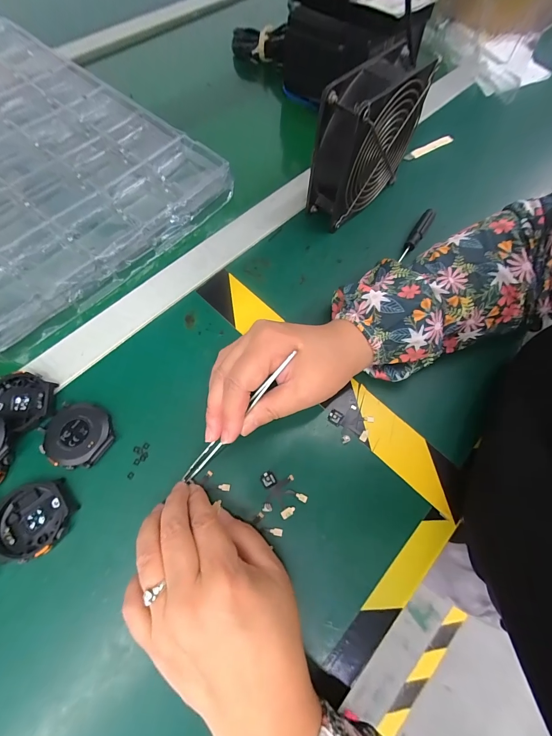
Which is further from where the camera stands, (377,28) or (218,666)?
(377,28)

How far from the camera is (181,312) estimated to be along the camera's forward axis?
0.982 ft

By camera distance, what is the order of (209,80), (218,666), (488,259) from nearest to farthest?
(218,666) < (488,259) < (209,80)

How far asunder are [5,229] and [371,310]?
38.5 centimetres

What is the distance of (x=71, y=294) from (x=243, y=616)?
29.3 cm

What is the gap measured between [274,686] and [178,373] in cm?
21.7

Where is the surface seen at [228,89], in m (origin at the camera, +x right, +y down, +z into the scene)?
(-0.083, -0.489, 0.539)

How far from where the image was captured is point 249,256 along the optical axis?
32.5 centimetres

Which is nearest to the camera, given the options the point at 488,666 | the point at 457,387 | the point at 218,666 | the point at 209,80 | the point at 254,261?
the point at 218,666

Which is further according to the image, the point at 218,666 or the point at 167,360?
the point at 167,360

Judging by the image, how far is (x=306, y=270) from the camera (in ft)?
1.084

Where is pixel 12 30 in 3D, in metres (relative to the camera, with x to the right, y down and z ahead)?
(-0.375, -0.481, 0.438)

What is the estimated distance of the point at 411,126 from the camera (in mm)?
312

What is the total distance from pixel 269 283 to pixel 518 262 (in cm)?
21.2

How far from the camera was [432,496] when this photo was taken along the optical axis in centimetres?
24.2

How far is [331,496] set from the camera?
24.0 cm

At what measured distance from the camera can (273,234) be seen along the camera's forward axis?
0.342 meters

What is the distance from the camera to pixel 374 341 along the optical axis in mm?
232

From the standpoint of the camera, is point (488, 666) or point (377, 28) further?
point (488, 666)

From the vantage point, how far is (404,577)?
22.1 cm

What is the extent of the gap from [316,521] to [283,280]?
22.8 cm

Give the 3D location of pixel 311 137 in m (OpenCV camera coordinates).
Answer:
(0.059, -0.384, 0.511)

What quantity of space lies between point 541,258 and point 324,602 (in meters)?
0.303
